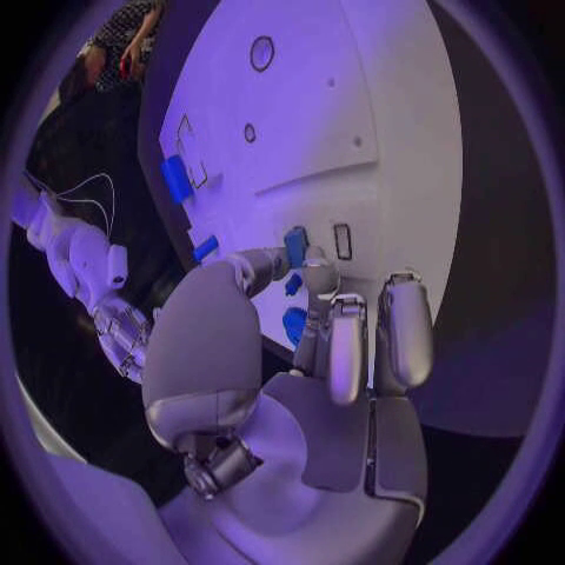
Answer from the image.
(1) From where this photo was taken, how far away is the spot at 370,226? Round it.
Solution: 9 centimeters
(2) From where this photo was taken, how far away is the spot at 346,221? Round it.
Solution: 10 centimeters
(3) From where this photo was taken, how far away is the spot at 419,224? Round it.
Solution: 8 centimeters
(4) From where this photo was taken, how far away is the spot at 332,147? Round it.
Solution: 8 centimeters
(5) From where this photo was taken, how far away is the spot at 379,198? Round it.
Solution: 8 centimeters
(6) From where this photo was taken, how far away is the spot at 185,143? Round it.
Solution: 14 centimeters
